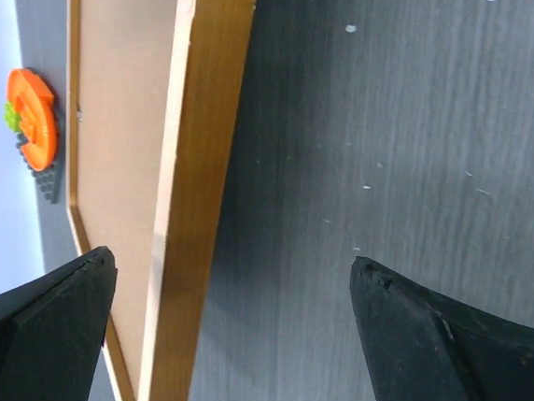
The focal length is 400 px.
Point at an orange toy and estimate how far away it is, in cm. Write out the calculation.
Pixel: (30, 96)
Opposite edges: (22, 69), (48, 165)
Apparent span = sqrt((48 - 22)^2 + (165 - 69)^2) = 99 px
Physical span ≈ 12.2 cm
Depth = focal length * physical span / apparent span = 400 * 12.2 / 99 = 49.3 cm
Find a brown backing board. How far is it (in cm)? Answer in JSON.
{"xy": [157, 40], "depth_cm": 22.4}
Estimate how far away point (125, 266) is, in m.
0.274
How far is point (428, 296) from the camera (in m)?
0.100
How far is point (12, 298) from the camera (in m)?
0.096
